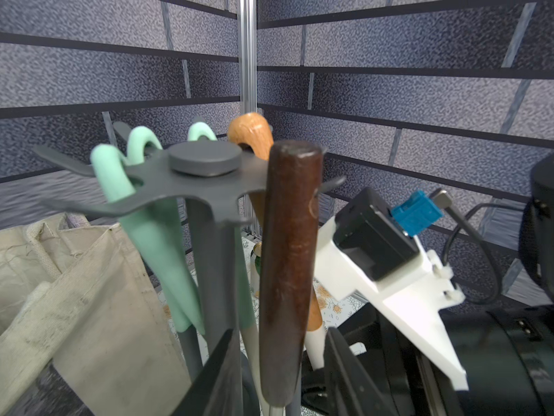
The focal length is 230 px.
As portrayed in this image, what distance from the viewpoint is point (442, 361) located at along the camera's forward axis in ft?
0.356

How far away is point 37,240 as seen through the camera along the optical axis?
0.317 meters

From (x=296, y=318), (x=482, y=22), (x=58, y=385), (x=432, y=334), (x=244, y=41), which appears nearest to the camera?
(x=296, y=318)

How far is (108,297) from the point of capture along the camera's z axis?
225 mm

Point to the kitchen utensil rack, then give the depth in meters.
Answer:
[205, 162], 0.078 meters

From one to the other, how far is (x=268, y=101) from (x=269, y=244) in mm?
602

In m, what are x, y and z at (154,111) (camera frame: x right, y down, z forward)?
(-0.248, -0.184, 0.474)

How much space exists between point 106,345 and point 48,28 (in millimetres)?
407

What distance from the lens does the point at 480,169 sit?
0.398 m

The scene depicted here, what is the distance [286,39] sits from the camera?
1.737 feet

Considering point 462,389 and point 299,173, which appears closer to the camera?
point 299,173

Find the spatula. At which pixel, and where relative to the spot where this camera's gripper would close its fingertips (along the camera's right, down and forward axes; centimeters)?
(290, 234), offset (0.4, -4.2, -1.9)

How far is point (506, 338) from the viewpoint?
4.60 inches

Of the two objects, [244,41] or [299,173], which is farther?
[244,41]

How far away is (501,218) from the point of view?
40.4 centimetres

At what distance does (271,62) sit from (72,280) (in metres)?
0.568

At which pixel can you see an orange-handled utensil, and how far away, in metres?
(250,137), 0.107 metres

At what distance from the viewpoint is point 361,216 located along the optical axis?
0.336 ft

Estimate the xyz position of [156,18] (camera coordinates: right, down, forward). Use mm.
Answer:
(-223, -327, 430)

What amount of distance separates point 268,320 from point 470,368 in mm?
105
